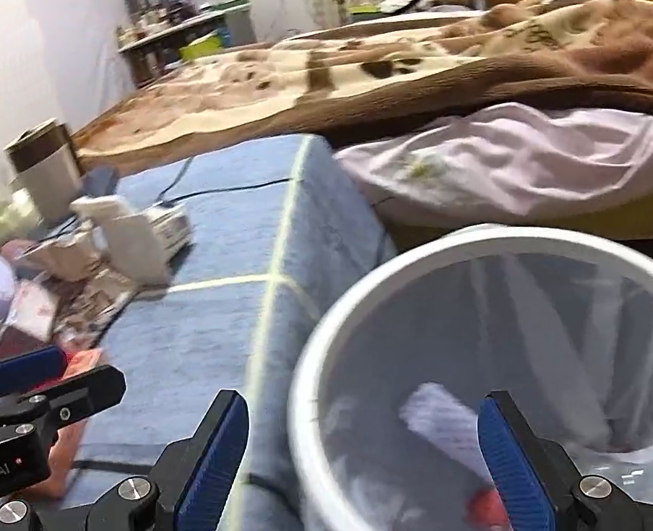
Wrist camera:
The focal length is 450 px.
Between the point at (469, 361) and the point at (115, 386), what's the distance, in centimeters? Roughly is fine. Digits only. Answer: 24
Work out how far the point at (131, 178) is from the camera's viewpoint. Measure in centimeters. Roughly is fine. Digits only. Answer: 59
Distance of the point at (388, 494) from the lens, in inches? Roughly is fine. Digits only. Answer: 10
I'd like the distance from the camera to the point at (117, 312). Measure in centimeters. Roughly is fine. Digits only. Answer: 33
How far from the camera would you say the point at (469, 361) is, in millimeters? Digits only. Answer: 310
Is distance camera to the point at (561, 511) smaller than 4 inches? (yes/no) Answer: Yes
